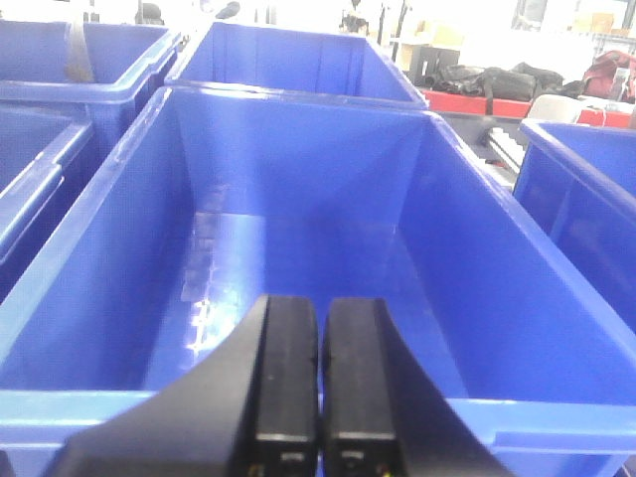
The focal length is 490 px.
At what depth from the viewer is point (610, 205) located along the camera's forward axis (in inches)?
18.35

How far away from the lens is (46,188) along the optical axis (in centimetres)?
37.5

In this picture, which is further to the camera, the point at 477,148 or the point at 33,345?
the point at 477,148

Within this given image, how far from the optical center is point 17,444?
0.209 meters

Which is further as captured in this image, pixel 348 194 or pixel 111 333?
pixel 348 194

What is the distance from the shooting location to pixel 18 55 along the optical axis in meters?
0.754

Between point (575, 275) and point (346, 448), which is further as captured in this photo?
point (575, 275)

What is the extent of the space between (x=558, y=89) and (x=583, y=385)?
2374mm

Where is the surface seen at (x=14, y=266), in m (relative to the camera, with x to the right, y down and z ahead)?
(-0.192, 0.033, 0.328)

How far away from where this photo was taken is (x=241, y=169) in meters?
0.632

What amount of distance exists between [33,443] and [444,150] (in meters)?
0.471

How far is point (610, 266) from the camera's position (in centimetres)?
46.9

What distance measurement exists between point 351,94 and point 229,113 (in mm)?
479

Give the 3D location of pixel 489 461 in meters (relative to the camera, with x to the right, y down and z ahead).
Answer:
(0.024, 0.032, 0.065)

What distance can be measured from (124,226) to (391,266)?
32.5 cm

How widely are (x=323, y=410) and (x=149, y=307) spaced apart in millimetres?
440

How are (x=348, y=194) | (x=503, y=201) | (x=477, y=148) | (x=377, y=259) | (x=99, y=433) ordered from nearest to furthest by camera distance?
(x=99, y=433)
(x=503, y=201)
(x=377, y=259)
(x=348, y=194)
(x=477, y=148)

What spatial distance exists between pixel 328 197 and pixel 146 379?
33.5 centimetres

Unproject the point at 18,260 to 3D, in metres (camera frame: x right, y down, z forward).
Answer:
(-0.192, 0.029, 0.332)

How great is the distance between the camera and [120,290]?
400 mm

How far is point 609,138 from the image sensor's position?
66.1 cm

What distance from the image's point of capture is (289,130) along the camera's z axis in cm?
61.4

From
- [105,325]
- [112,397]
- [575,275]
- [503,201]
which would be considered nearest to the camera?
[112,397]
